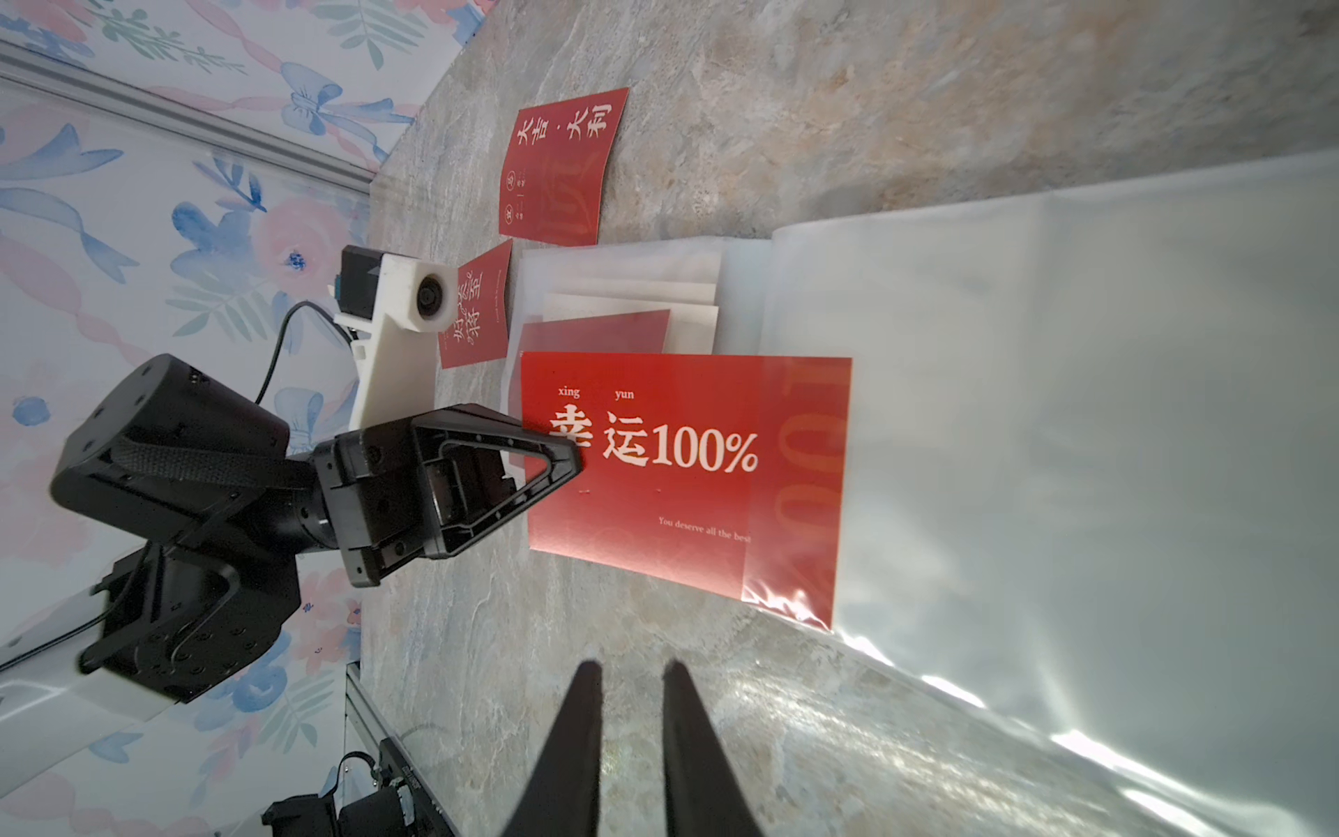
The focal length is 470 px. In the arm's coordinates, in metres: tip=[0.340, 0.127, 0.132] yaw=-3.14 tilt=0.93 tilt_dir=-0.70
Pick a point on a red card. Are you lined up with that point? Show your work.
Red card: pixel (704, 498)
Where the gripper would land if lowered vertically: (855, 589)
Error right in the image ≈ -0.057 m
Error up in the image ≈ 0.027 m
Image right, in the arm's axes = (cos(yaw), sin(yaw)) = (cos(-3.14), sin(-3.14)) = (-1.000, -0.002)
Image up, in the arm's axes = (-sin(yaw), cos(yaw)) = (0.002, -1.000)
Move = error right × image right + error up × image up = -0.057 × (-1.000, -0.002) + 0.027 × (0.002, -1.000) = (0.057, -0.027) m
Target = tip + move = (0.340, 0.127) + (0.057, -0.027) = (0.397, 0.100) m
Distance to move = √(0.057² + (-0.027)²) = 0.063 m
Lined up (within 0.02 m)? 0.063 ≥ 0.02, so no
